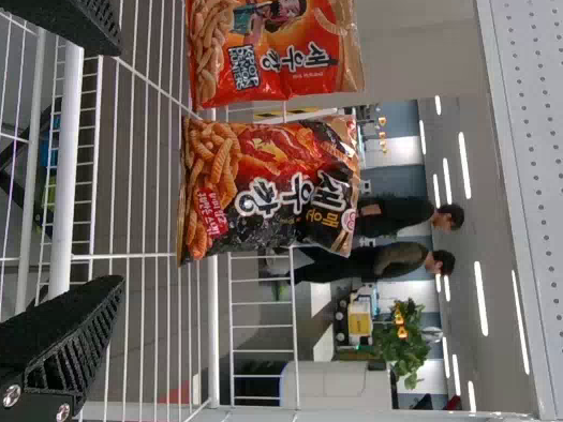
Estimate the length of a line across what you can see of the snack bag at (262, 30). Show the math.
Real size ≈ 19.3 cm
Edge pixels: (188, 40), (354, 19)
Apparent size = √((354 − 188)² + (40 − 19)²) = 167 px
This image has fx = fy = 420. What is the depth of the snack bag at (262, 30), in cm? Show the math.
Distance from the camera = focal length × real size ÷ apparent size = 420 × 19.3 ÷ 167 = 48.5 cm
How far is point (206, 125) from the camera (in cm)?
46.2
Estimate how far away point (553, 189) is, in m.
0.45
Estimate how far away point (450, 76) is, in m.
1.94
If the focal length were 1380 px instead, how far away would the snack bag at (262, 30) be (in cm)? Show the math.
Distance from the camera = focal length × real size ÷ apparent size = 1380 × 19.3 ÷ 167 = 159.5 cm
